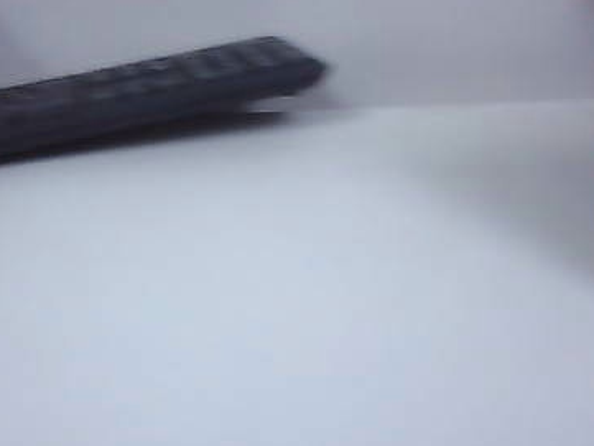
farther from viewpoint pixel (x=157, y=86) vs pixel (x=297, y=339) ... pixel (x=157, y=86)
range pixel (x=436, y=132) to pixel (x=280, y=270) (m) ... 0.190
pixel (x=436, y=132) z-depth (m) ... 0.481
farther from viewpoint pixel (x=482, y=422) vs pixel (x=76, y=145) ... pixel (x=76, y=145)
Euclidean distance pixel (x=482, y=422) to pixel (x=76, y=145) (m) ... 0.309
